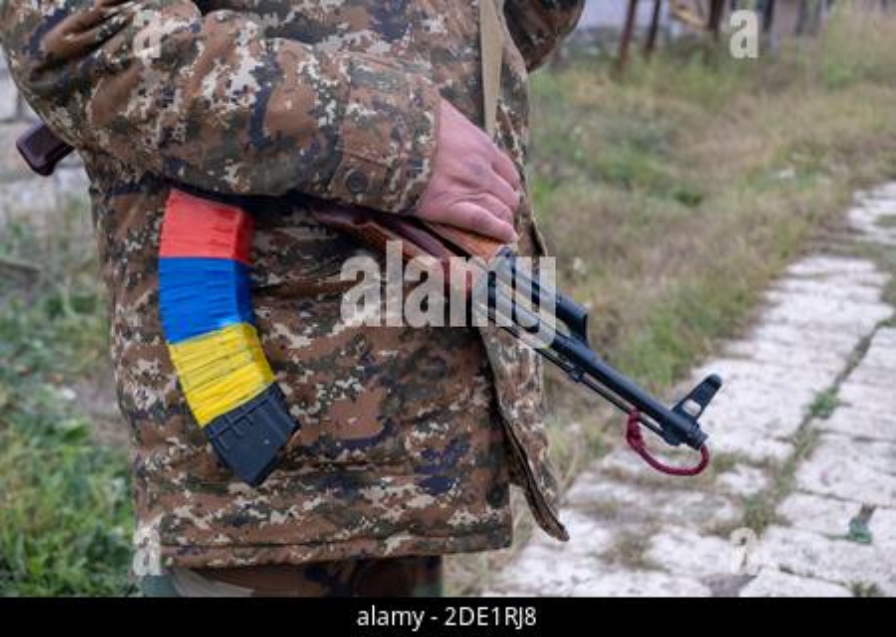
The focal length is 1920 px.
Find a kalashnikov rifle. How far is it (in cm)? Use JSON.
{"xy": [500, 309], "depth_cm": 152.3}
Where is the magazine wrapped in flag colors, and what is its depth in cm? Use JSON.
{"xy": [220, 333], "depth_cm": 149.8}
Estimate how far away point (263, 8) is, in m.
1.478
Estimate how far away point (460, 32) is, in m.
1.555
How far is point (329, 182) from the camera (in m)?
1.444
